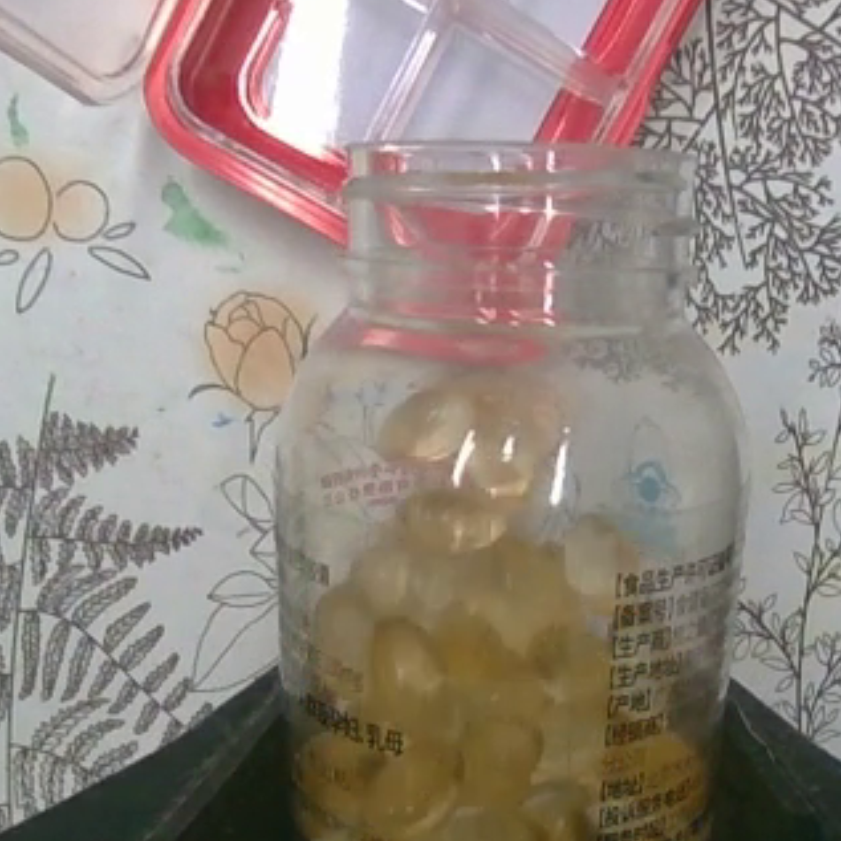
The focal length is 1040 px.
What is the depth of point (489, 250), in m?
0.10
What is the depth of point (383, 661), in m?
0.10
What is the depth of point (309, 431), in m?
0.10
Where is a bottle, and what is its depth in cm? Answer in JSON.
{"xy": [513, 457], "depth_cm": 9.6}
